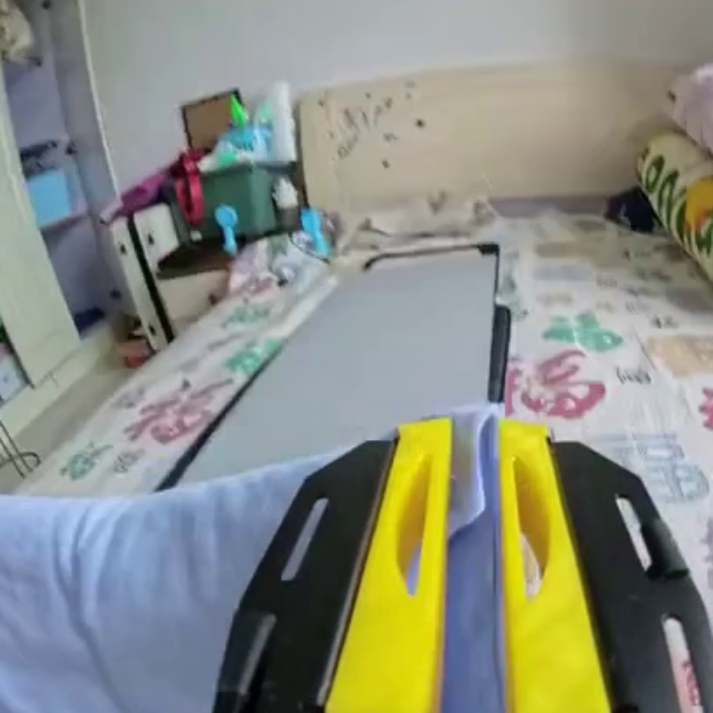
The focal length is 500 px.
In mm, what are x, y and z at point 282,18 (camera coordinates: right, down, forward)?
(-920, -3443, 4636)

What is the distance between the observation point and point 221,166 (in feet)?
15.448

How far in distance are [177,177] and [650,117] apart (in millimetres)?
4550

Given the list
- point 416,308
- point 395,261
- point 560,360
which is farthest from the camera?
point 395,261

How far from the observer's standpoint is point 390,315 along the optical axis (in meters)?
2.272

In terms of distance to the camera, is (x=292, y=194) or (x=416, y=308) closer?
(x=416, y=308)

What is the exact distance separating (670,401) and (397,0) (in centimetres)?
472.2

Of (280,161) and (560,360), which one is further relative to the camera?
(280,161)

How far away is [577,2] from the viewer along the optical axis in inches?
146.81

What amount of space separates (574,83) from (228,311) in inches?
142.06

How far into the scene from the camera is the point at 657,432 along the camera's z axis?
113.7 cm

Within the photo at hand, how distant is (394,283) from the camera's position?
108.78 inches

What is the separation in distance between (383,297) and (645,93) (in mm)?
3437

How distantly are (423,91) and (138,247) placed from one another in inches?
125.17

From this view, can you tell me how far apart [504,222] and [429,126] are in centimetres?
142.6

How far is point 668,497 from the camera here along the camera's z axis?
3.012 feet

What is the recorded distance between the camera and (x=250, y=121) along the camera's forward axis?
16.020 feet

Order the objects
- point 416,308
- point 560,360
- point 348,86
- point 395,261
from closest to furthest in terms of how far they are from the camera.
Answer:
point 560,360, point 416,308, point 395,261, point 348,86

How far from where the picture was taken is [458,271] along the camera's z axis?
278.2 centimetres

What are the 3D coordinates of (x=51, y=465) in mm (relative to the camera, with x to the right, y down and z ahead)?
(-1152, 347, 1696)

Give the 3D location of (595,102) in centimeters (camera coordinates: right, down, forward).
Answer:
(201.8, -242.7, 397.7)

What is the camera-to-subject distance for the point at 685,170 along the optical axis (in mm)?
2536
